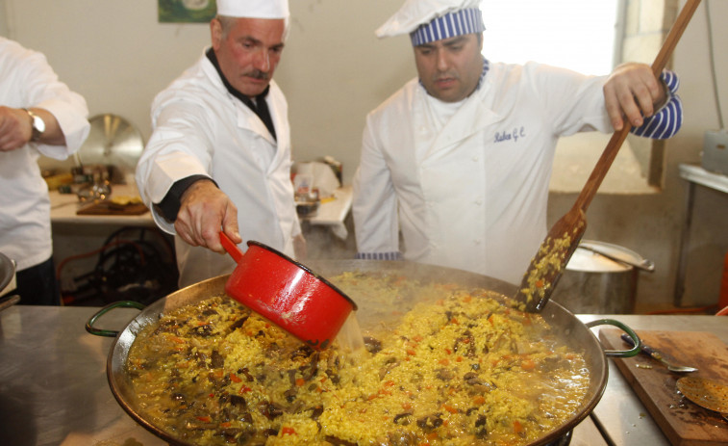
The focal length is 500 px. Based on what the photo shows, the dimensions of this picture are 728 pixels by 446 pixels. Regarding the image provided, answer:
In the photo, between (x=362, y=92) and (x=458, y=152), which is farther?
(x=362, y=92)

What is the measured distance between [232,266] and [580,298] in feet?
6.95

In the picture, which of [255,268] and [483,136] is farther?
[483,136]

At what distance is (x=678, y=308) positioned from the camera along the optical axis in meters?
4.50

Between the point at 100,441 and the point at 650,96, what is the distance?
1.97m

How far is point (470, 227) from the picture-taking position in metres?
2.43

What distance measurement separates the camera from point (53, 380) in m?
1.55

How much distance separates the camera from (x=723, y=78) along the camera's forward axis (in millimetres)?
4152

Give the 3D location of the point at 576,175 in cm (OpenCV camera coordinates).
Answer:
(190, -42, 446)

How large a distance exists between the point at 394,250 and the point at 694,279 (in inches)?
133

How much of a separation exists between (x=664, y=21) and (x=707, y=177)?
4.23 feet

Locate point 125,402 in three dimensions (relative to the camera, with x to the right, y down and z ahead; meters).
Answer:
(-0.51, 0.39, 1.07)

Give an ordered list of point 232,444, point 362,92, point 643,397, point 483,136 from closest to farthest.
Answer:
point 232,444
point 643,397
point 483,136
point 362,92

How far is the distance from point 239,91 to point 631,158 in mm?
3667

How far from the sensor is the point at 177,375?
1395 millimetres

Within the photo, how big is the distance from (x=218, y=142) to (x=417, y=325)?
54.7 inches

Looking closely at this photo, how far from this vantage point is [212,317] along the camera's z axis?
169cm

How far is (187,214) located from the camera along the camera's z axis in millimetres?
1417

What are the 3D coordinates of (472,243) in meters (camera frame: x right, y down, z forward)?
(0.53, 0.10, 2.44)

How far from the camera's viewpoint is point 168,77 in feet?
15.3

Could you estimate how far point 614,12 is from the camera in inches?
173

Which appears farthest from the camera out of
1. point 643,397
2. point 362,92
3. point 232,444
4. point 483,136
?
point 362,92
